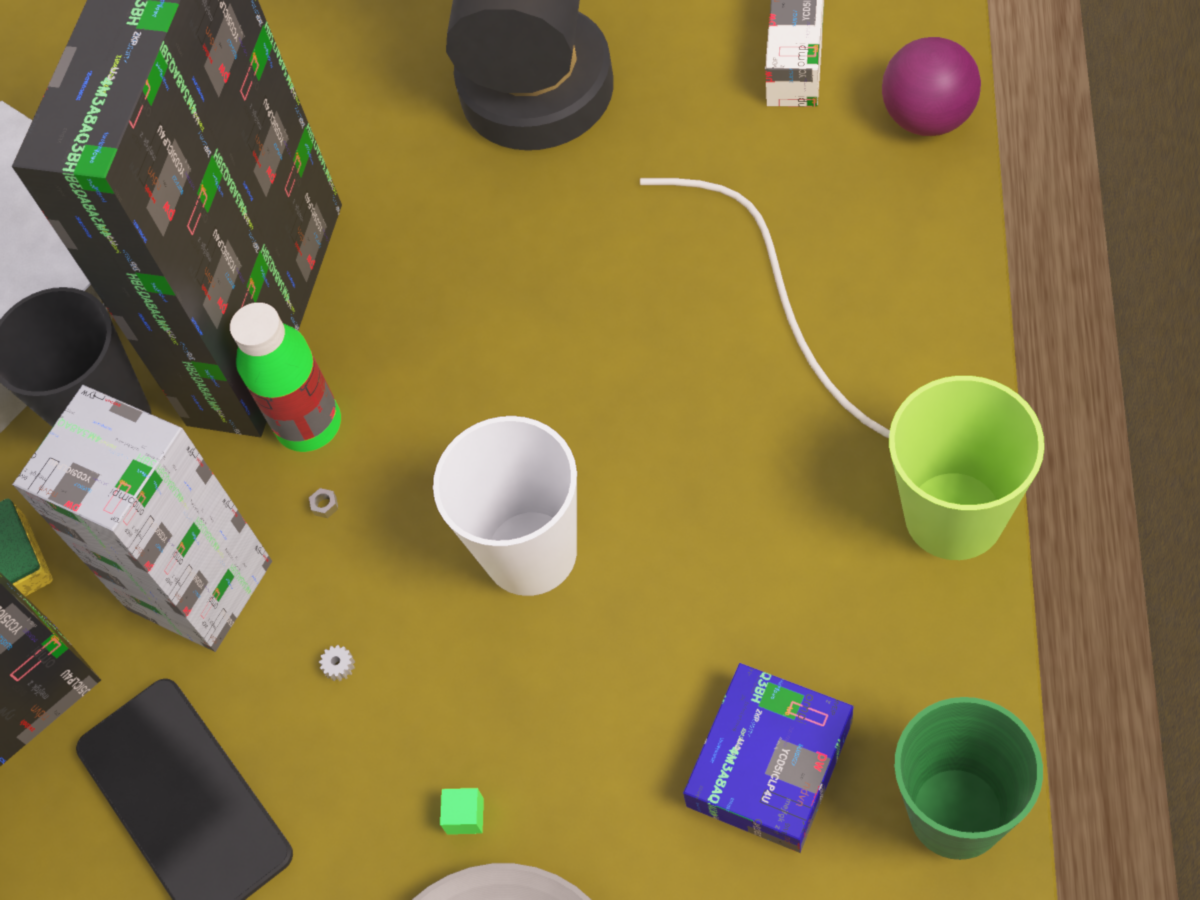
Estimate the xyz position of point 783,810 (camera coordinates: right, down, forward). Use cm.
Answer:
(10.3, 20.2, 97.6)

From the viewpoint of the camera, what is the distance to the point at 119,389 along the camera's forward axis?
1109mm

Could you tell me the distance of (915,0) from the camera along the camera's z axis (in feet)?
4.174

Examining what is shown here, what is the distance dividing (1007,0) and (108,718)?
5.529ft

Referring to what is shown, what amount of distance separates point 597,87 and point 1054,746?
0.969m

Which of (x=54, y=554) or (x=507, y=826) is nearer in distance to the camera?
(x=507, y=826)

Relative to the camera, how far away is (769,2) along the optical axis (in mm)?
1287

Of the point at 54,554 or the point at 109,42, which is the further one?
the point at 54,554

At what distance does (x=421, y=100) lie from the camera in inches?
50.39

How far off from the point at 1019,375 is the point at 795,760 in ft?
3.812

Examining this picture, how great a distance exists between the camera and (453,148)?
1256 millimetres

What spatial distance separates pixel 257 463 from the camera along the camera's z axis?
1.152 metres

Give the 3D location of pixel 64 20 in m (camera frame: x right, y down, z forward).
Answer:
(-0.417, -0.335, 1.357)

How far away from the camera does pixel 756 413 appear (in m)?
1.128

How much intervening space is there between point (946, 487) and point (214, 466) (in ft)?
1.564

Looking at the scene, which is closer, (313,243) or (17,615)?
(17,615)

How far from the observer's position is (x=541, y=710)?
1.051 meters
